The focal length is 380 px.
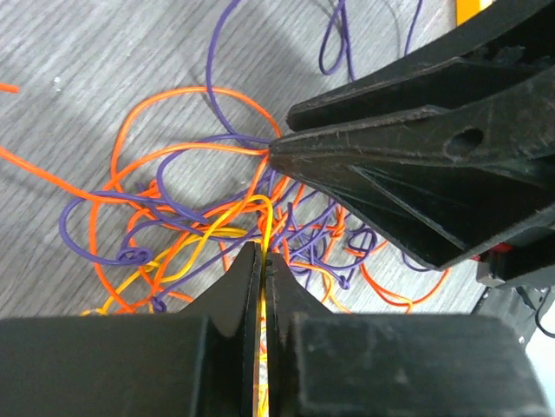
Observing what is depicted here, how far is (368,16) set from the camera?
19.0cm

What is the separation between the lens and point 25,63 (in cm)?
12.1

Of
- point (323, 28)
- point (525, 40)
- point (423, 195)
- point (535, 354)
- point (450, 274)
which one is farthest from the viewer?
point (535, 354)

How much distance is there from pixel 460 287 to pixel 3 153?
296 millimetres

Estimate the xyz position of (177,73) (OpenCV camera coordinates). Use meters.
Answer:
(-0.040, -0.053, 0.147)

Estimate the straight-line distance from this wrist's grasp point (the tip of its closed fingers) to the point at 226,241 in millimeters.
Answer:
29

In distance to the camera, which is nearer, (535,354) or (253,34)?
(253,34)

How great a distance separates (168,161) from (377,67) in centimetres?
12.3

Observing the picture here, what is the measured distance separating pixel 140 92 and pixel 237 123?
42 mm

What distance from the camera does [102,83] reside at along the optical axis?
13.4 cm

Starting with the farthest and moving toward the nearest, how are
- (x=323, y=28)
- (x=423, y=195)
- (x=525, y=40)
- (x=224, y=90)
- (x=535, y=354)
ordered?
1. (x=535, y=354)
2. (x=323, y=28)
3. (x=224, y=90)
4. (x=423, y=195)
5. (x=525, y=40)

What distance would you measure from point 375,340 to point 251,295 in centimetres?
6.3

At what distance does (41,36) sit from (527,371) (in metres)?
0.152

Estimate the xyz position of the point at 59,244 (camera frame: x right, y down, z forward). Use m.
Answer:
(-0.082, 0.013, 0.138)

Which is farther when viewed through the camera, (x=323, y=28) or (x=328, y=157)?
(x=323, y=28)

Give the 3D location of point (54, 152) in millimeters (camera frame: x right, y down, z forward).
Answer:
(-79, -20, 131)

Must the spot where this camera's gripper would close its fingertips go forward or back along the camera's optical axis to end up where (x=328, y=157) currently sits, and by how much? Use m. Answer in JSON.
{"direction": "back", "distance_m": 0.018}

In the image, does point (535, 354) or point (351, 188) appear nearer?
point (351, 188)

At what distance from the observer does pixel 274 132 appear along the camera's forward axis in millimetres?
176

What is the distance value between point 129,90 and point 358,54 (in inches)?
4.55

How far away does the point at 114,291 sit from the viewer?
0.474 feet

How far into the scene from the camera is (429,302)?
0.272 m

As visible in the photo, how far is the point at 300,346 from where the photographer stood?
0.110 ft

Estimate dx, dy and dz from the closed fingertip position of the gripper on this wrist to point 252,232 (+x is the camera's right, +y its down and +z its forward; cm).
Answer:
(-0.6, -0.7, 2.8)

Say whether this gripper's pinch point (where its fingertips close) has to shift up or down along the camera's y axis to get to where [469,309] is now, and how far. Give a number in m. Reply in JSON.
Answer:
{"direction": "down", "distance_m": 0.063}

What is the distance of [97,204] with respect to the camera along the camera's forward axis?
0.140 m

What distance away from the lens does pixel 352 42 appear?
188 millimetres
